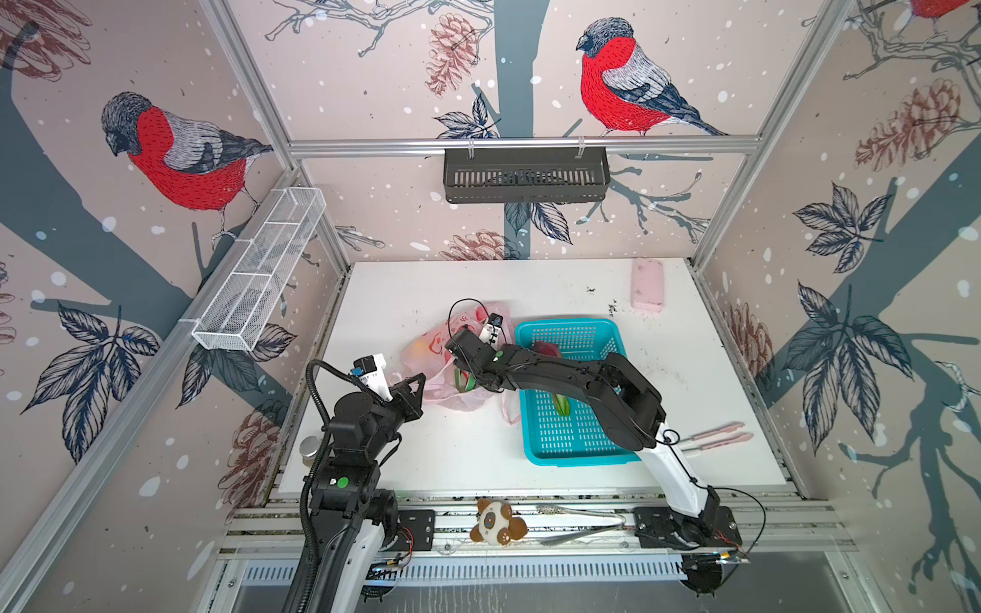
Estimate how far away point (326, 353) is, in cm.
103.6
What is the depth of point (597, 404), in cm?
54.1
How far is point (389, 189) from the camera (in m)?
1.088
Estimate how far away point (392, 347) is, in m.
1.038
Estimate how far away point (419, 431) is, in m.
0.877
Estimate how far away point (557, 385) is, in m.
0.621
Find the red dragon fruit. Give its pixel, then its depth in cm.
(539, 348), 93.2 cm
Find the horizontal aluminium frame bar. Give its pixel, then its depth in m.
(295, 146), 0.963 m
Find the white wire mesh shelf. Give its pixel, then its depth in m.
(244, 298), 0.745 m
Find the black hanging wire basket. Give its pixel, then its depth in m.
(503, 174), 1.099 m
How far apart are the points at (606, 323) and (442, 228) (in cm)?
59.4
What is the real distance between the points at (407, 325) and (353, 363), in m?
0.416
